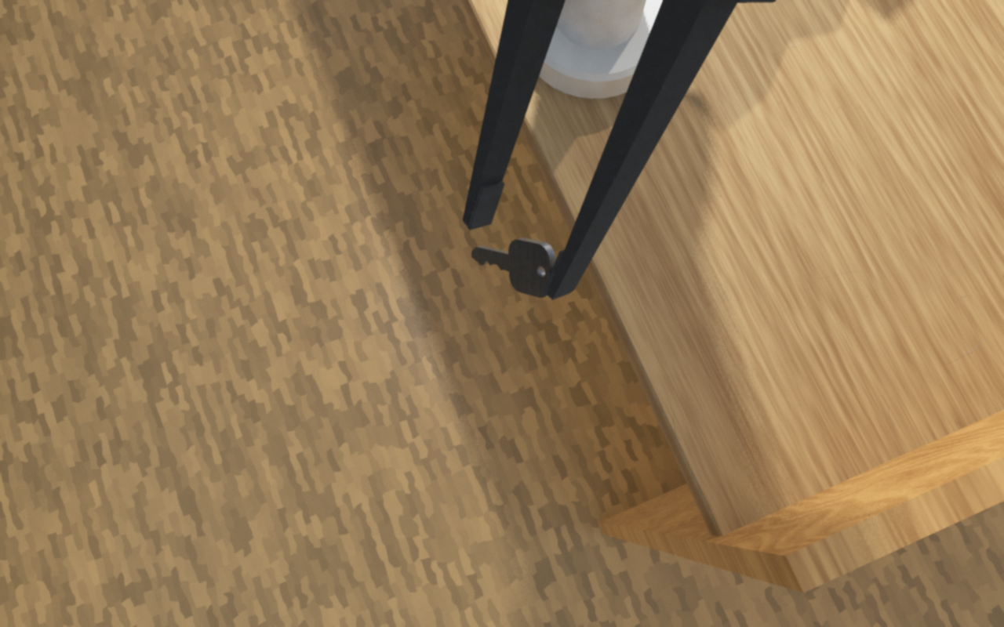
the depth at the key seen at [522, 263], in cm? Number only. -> 30.3
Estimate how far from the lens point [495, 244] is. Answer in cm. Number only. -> 136.8
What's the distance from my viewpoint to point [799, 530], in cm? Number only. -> 46.6
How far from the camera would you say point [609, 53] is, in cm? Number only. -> 62.9
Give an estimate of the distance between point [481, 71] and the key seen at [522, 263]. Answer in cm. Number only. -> 122.3
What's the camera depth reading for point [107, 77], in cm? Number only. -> 144.9
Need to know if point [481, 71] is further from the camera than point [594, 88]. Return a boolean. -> true
